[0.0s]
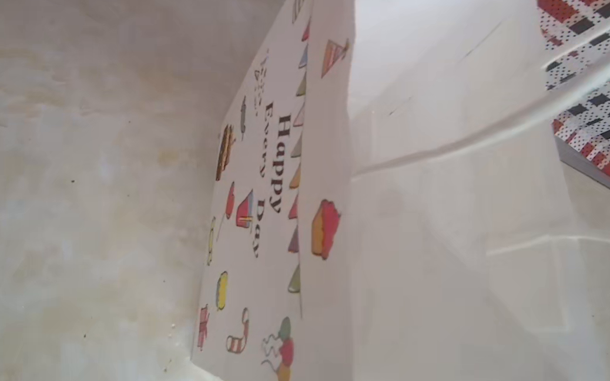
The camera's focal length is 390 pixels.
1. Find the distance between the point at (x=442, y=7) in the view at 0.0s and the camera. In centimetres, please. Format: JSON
{"answer_cm": 22.0}
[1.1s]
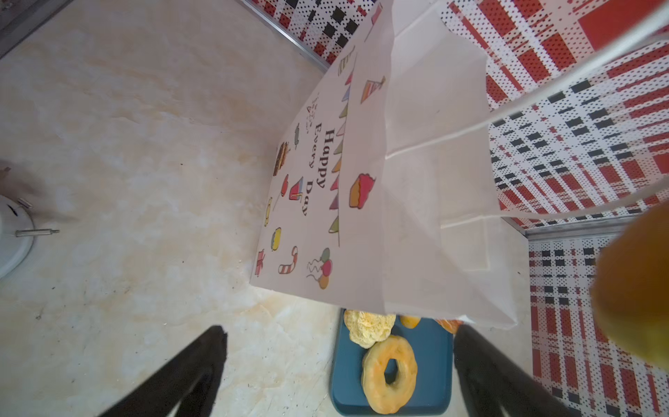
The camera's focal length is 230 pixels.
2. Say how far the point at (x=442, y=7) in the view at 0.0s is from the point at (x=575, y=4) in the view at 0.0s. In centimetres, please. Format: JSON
{"answer_cm": 36.1}
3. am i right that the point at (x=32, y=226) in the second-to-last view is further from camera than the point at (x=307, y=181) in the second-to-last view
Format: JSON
{"answer": true}
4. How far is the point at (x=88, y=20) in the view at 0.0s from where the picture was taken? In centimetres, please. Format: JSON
{"answer_cm": 37.8}
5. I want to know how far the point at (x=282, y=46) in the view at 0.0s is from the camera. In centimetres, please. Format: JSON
{"answer_cm": 22.2}
